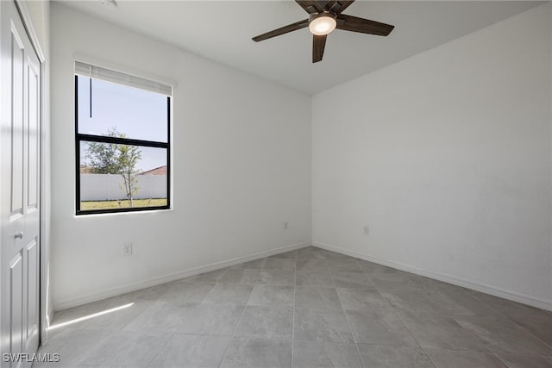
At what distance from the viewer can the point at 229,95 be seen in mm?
3311

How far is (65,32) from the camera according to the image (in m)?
2.17

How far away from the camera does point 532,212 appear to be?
2258mm

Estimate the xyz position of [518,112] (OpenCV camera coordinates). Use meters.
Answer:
(2.40, -0.71, 2.34)

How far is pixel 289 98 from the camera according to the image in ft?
13.4

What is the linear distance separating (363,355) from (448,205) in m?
2.07

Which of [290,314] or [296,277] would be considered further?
[296,277]

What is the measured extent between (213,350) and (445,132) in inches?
128

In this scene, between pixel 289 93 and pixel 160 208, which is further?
pixel 289 93

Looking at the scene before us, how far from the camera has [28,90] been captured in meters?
1.37

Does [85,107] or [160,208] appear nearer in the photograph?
[85,107]

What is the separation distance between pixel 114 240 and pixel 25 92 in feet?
5.19

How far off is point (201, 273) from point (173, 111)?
2036 mm

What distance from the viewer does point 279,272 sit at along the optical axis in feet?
10.1

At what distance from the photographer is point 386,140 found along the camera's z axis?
3379mm

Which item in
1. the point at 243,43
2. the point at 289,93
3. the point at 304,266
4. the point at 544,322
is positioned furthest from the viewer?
the point at 289,93

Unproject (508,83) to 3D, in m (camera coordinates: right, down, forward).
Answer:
(2.36, -1.02, 2.39)

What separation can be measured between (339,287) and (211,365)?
1.61 metres

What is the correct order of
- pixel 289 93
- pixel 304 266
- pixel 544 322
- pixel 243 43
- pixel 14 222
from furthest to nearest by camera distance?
1. pixel 289 93
2. pixel 304 266
3. pixel 243 43
4. pixel 544 322
5. pixel 14 222

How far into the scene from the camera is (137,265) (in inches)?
101

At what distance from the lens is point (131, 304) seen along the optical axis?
2.25 meters

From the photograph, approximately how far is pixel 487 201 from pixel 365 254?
1.66m

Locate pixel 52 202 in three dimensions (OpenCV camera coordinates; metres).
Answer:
(-2.01, 0.16, 2.12)
